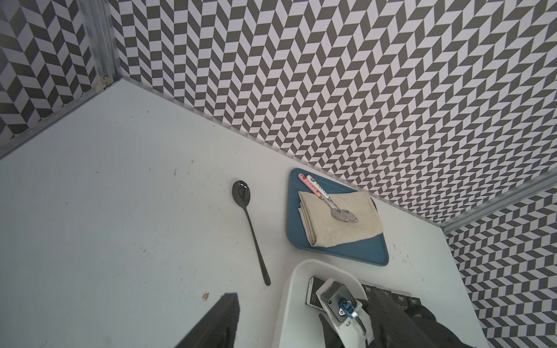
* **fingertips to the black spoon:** 357 mm
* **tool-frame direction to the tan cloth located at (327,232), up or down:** down
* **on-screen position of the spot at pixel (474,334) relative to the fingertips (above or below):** below
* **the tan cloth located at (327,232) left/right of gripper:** right
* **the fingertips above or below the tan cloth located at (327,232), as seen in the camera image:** below
